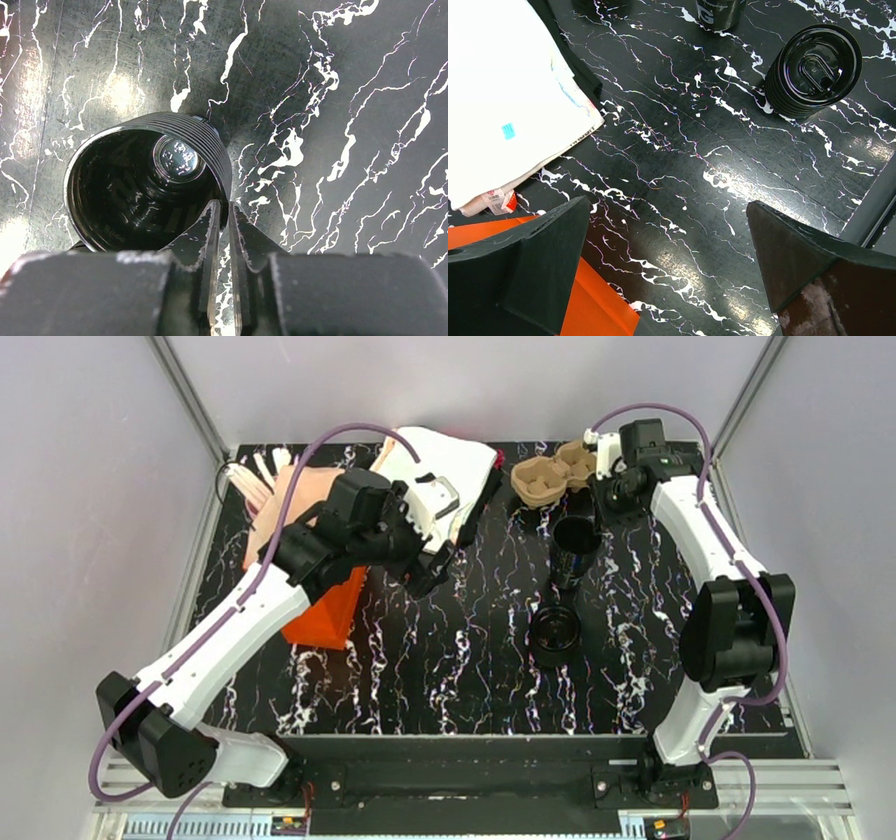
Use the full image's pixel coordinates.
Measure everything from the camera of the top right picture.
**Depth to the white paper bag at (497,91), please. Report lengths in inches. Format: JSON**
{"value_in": 14.9}

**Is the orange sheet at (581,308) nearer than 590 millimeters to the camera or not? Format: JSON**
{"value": true}

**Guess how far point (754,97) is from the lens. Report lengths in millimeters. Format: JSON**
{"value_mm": 396}

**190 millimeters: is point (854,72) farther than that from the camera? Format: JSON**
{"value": true}

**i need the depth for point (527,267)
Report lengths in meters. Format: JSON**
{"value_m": 0.085}

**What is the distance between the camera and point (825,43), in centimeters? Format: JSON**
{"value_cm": 31.1}

